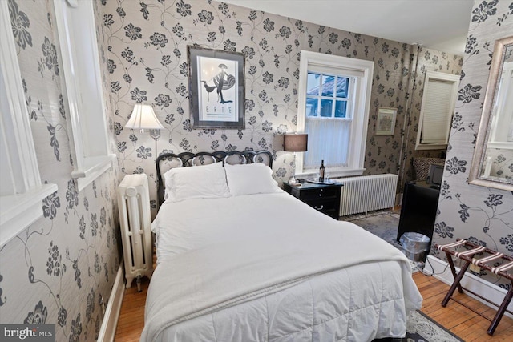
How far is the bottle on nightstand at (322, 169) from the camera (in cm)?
323.0
